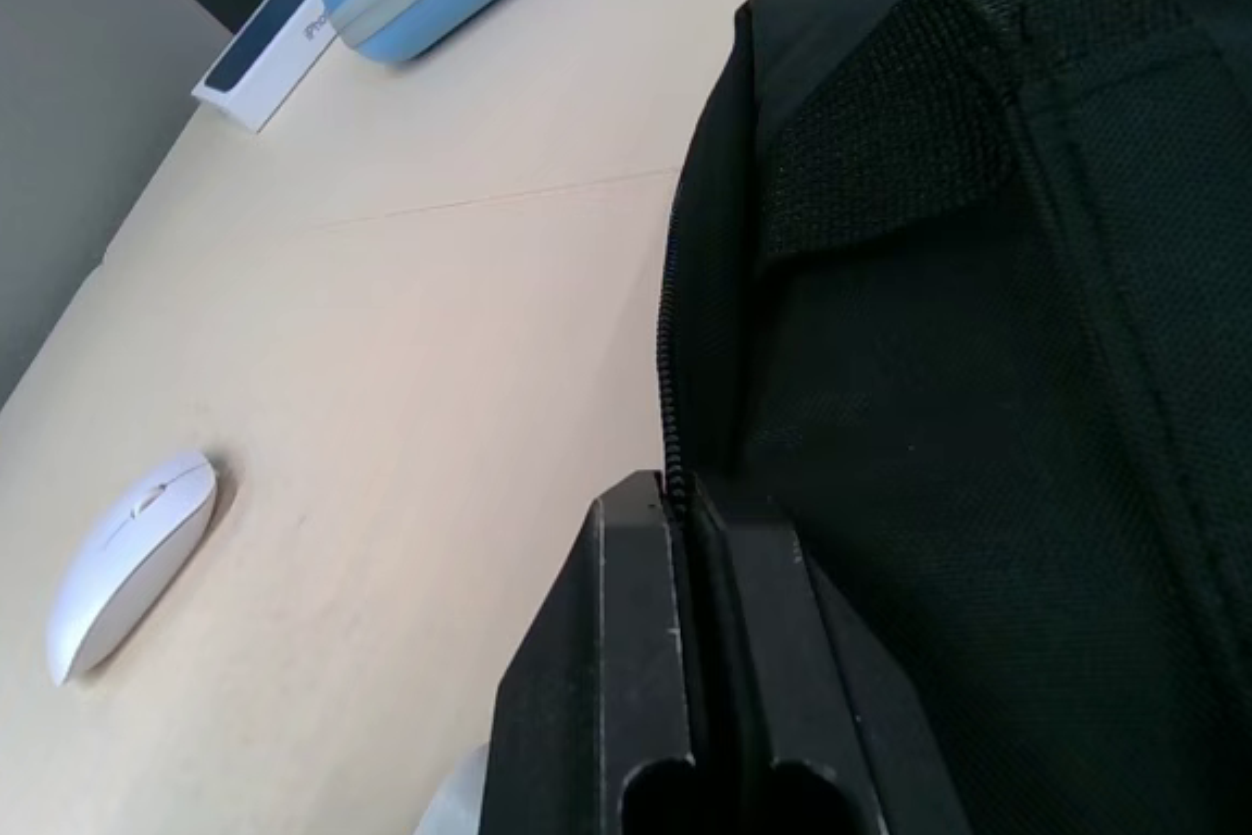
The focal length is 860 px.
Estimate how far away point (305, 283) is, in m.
0.392
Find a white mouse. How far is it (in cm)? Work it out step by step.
Position in the image: (138, 546)
Edges: (50, 662), (204, 457)
Size in pixels = sqrt((204 - 50)^2 + (662 - 457)^2) = 256 px
Actual size ≈ 9.5 cm
Depth = focal length * actual size / size in pixels = 860 * 9.5 / 256 = 31.9 cm
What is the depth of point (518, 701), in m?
0.065
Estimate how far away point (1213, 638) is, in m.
0.074
